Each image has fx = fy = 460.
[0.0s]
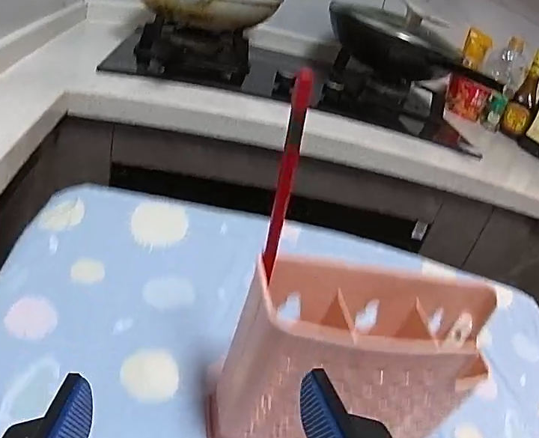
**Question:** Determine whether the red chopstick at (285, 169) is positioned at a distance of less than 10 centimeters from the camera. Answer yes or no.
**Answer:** no

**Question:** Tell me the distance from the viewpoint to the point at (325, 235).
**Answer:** 52.8 centimeters

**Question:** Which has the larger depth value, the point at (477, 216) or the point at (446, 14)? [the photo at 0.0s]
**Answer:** the point at (446, 14)

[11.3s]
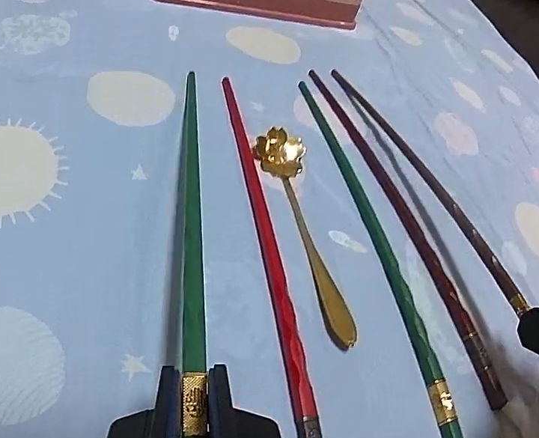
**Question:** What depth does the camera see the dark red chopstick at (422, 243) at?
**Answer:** 23.5 centimeters

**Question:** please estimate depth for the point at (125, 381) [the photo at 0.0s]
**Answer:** 31.9 centimeters

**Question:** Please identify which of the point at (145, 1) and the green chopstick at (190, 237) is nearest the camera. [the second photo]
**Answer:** the green chopstick at (190, 237)

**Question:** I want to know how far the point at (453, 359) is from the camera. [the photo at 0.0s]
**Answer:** 25.2 centimeters

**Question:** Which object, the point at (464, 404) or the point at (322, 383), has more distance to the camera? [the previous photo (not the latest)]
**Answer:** the point at (464, 404)

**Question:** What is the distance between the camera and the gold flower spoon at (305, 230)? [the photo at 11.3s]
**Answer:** 21.7 centimeters

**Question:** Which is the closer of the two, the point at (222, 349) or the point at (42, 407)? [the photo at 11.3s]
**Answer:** the point at (42, 407)

